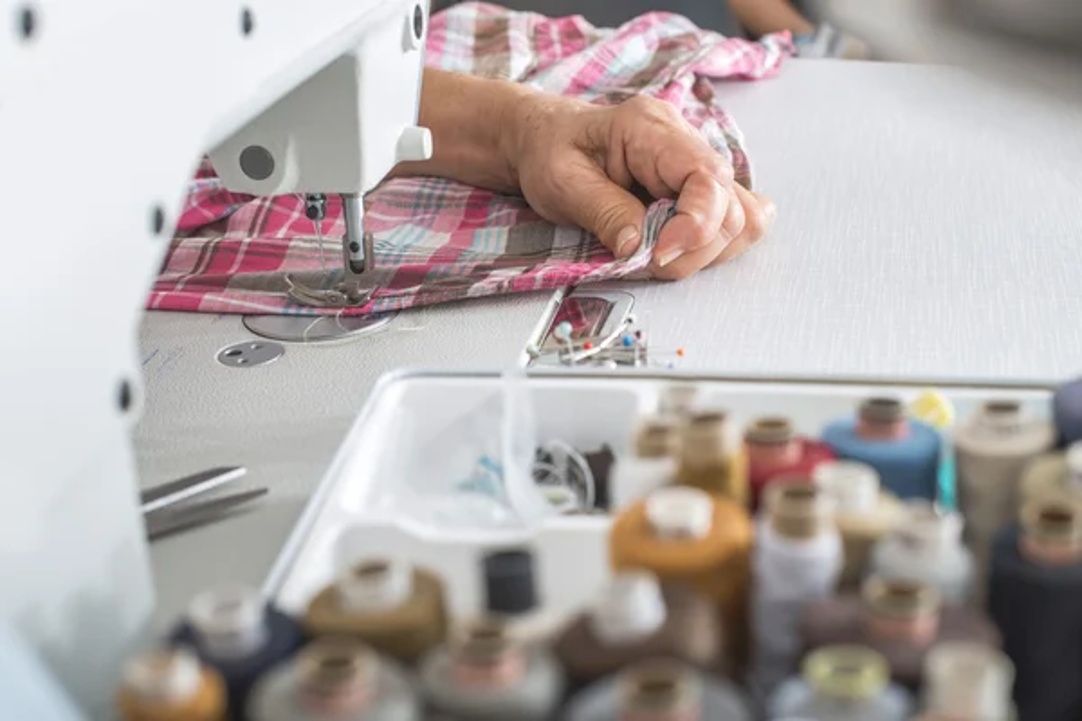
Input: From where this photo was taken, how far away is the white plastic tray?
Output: about 45.4 inches
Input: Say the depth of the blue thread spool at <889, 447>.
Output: about 38.0 inches
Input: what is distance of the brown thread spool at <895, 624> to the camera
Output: about 32.9 inches
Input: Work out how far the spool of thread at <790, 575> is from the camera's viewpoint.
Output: about 34.4 inches
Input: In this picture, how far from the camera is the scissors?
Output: about 43.9 inches
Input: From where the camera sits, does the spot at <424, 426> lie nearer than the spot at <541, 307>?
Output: yes
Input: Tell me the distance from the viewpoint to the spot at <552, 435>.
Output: about 45.6 inches
